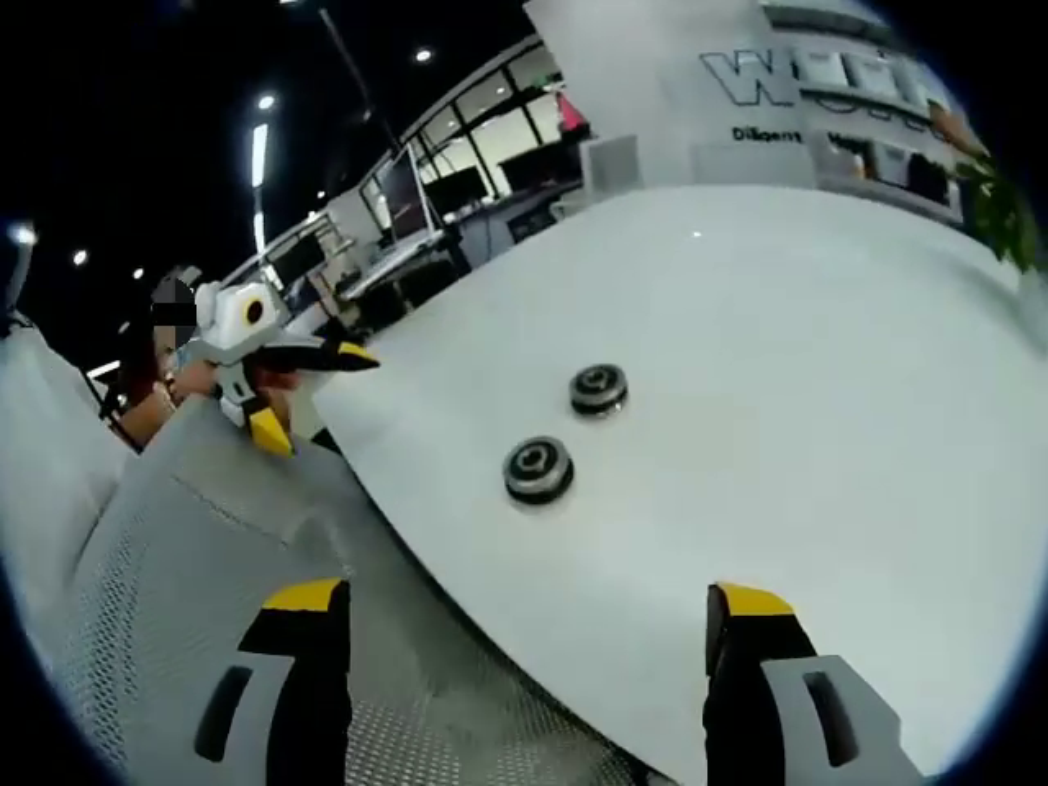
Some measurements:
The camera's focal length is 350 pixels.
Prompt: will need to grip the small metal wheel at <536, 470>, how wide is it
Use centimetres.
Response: 4.0

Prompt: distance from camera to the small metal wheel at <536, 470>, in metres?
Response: 0.201

